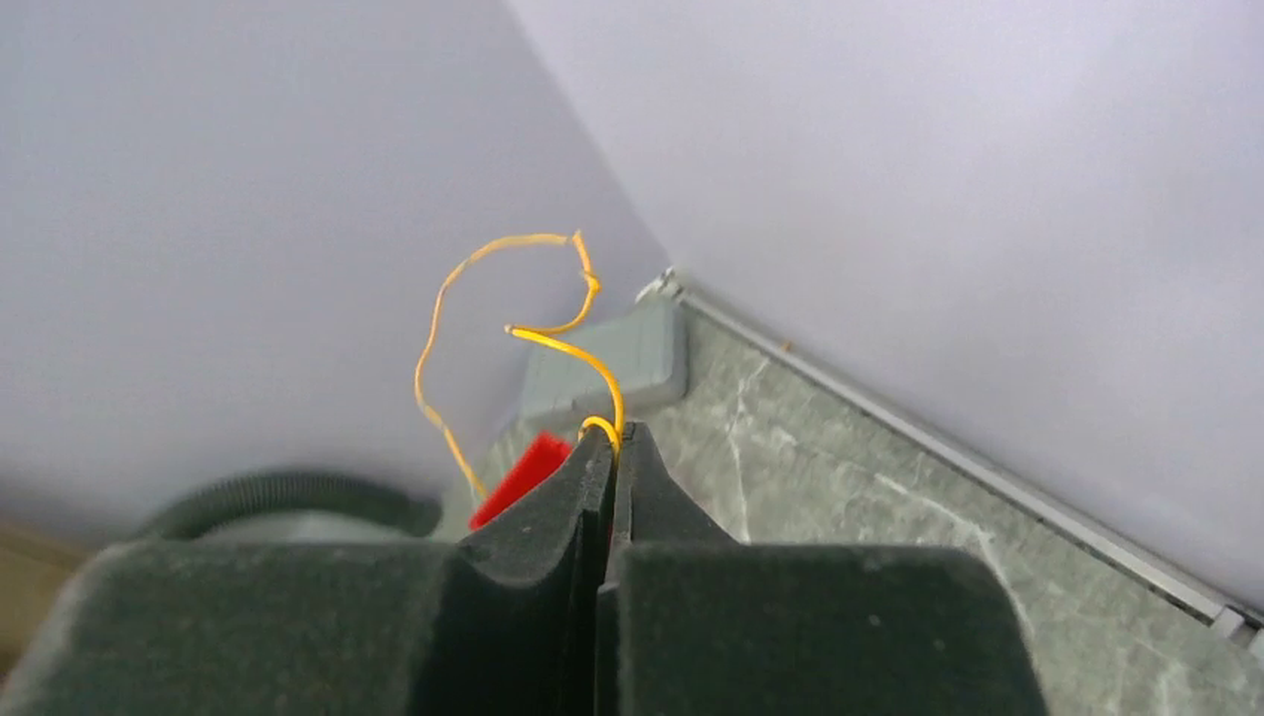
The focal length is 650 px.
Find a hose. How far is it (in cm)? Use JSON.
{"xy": [277, 491], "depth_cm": 63.9}
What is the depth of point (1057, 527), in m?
0.47
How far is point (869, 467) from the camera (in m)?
0.57
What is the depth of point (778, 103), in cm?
40.7
